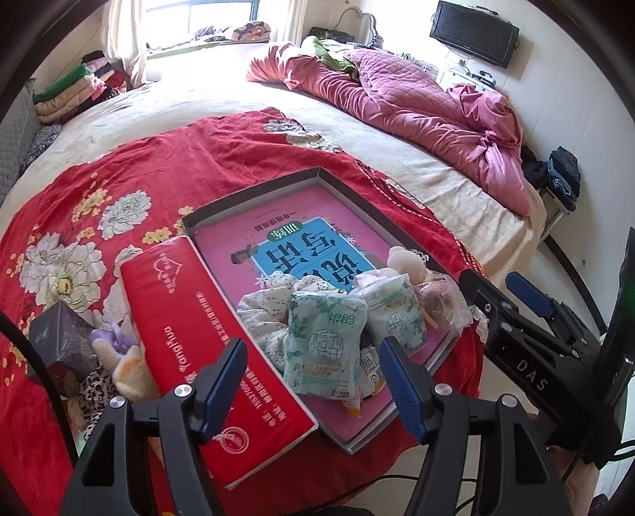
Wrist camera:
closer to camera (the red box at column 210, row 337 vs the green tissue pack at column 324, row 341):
The red box
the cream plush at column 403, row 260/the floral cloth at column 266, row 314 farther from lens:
The cream plush
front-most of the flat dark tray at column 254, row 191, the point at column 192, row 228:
The point at column 192, row 228
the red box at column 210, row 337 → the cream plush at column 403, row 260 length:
8 inches
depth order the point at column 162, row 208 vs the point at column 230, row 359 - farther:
The point at column 162, row 208
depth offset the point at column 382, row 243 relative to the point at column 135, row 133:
-6 inches
